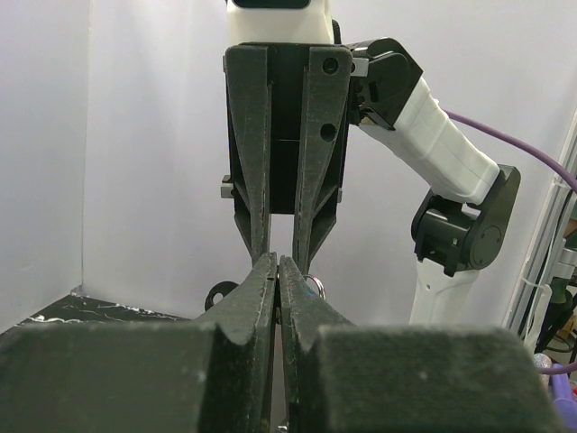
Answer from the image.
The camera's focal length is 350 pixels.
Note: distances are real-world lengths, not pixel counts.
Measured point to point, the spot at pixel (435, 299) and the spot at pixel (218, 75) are 59.6 cm apart.
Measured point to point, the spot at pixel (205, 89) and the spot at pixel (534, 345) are 92.0 cm apart.
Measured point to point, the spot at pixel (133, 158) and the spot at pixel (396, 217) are 60.9 cm apart.
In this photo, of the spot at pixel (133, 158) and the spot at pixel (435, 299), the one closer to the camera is the spot at pixel (435, 299).
